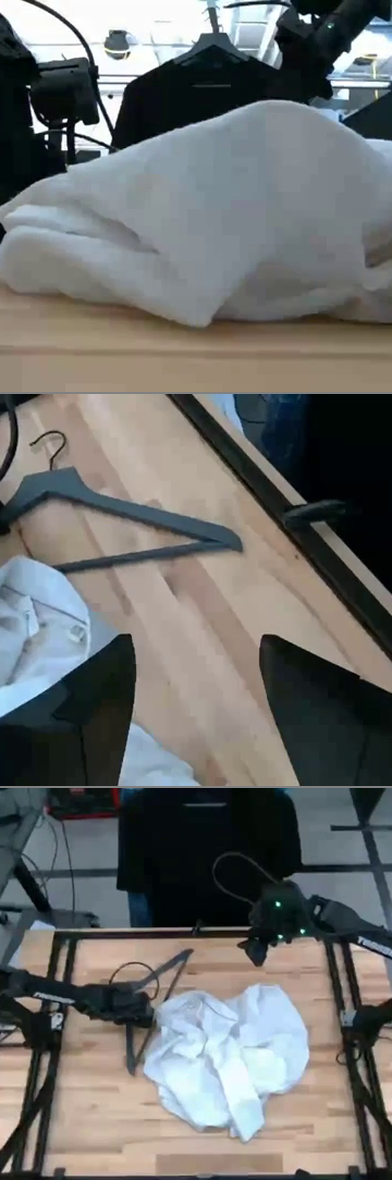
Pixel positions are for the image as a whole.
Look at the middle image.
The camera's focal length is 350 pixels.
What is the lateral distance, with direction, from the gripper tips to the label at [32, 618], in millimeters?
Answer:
Left: 153 mm
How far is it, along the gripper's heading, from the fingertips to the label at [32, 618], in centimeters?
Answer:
Around 23.7 cm
